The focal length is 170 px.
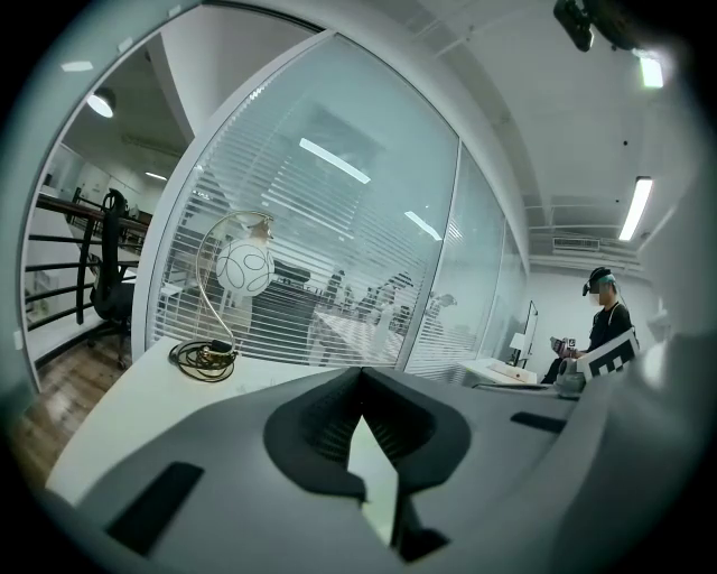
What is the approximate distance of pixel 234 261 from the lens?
0.276m

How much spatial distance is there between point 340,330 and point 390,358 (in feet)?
1.071

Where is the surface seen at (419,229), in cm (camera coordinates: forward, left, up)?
(73.3, -28.1, 26.8)

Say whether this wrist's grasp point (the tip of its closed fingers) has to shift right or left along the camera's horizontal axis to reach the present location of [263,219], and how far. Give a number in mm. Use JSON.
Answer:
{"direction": "left", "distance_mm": 221}

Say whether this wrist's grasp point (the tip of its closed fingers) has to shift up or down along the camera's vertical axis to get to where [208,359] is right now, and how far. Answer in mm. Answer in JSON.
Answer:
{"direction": "down", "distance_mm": 109}

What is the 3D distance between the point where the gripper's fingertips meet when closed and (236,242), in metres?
0.337

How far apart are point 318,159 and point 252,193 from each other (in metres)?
0.240

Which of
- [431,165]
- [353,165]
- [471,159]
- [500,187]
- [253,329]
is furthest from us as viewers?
[500,187]

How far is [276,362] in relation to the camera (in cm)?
46.5

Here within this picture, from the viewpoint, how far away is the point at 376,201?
603 mm

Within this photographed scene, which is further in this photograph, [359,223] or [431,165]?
[431,165]

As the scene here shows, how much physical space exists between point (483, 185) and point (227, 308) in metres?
1.750

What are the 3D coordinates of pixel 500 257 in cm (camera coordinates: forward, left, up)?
(133.3, -135.6, 28.8)

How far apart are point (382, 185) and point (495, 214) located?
1.322 meters

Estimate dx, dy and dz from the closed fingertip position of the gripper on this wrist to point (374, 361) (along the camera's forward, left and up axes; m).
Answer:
(0.607, -0.064, -0.278)

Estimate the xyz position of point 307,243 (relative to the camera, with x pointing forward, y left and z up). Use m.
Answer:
(0.505, 0.158, 0.136)

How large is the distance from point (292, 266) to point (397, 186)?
0.529 m

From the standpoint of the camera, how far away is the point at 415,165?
0.673 meters

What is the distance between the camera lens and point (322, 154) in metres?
0.473

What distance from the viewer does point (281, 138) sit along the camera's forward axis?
0.400 meters

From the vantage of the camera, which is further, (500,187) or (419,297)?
(500,187)

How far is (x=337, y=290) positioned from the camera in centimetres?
58.0

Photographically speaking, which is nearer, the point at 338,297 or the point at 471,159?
the point at 338,297

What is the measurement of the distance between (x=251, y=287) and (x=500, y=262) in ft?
6.206

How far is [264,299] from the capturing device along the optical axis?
0.462 metres

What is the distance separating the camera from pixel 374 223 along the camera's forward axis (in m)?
0.613

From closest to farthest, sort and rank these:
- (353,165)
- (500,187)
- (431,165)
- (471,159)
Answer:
(353,165) < (431,165) < (471,159) < (500,187)
